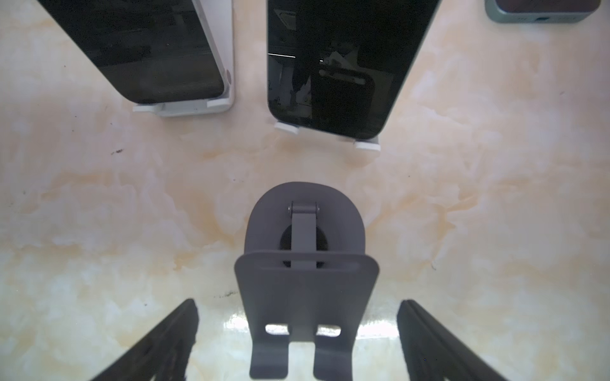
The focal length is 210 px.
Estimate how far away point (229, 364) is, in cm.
14.2
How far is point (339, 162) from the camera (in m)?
0.152
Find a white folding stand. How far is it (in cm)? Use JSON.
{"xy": [221, 12], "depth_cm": 16.8}
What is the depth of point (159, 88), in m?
0.136
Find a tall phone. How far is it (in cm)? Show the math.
Position in the image: (344, 46)
Endpoints: (267, 70), (409, 70)
Apparent span = 409 - 267 = 142 px
Real span ~ 7.0 cm
Depth = focal length * real span / apparent span = 210 * 7.0 / 142 = 10.4 cm
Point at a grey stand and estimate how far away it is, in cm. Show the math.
Position in the image: (306, 271)
Endpoints: (237, 279), (374, 283)
Apparent span = sqrt((374 - 237)**2 + (283 - 279)**2) = 137 px
Real span ~ 5.8 cm
Depth = focal length * real span / apparent span = 210 * 5.8 / 137 = 8.9 cm
